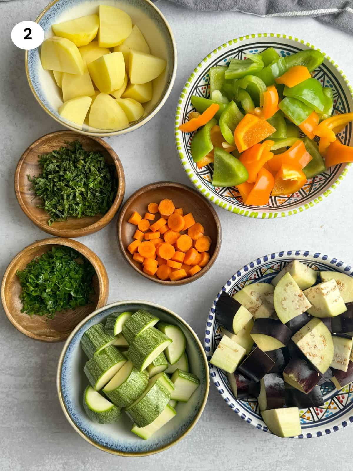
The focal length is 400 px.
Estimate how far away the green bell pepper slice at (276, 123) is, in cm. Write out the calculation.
Opposite edges: (278, 110), (280, 139)
Physical span ≈ 3.5 cm
Apparent span = √((280 - 278)² + (139 - 110)²) = 29 px
Depth = focal length × physical span / apparent span = 400 × 3.5 / 29 = 48.3 cm
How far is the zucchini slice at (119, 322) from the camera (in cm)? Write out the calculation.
Opposite edges: (127, 311), (112, 336)
Physical span ≈ 3.2 cm
Apparent span = √((127 - 112)² + (336 - 311)²) = 29 px
Depth = focal length × physical span / apparent span = 400 × 3.2 / 29 = 44.1 cm
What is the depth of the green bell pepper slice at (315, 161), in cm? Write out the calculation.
Opposite edges: (303, 138), (319, 174)
Physical span ≈ 4.7 cm
Apparent span = √((319 - 303)² + (174 - 138)²) = 39 px
Depth = focal length × physical span / apparent span = 400 × 4.7 / 39 = 48.2 cm
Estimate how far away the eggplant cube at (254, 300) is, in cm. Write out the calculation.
Opposite edges: (233, 297), (273, 297)
Physical span ≈ 4.8 cm
Apparent span = 273 - 233 = 40 px
Depth = focal length × physical span / apparent span = 400 × 4.8 / 40 = 48.0 cm
